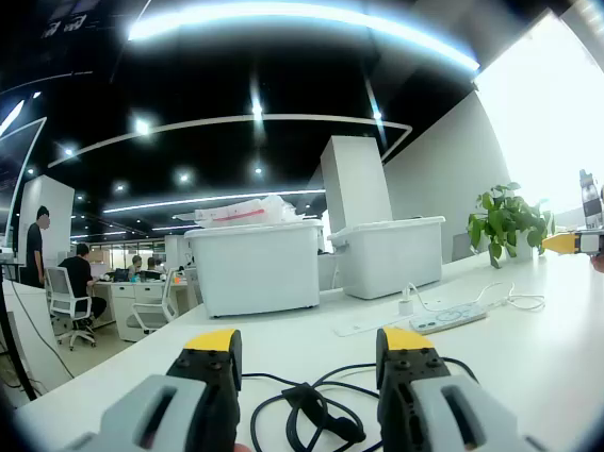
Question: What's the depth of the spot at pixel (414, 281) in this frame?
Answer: 70 centimetres

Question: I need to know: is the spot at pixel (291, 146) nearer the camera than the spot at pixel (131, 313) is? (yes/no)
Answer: no

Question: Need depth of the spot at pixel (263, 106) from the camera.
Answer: 270 centimetres

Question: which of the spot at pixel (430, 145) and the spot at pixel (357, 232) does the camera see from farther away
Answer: the spot at pixel (430, 145)

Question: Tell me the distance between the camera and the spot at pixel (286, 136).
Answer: 345 centimetres

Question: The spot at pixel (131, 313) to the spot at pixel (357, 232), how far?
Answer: 250 centimetres

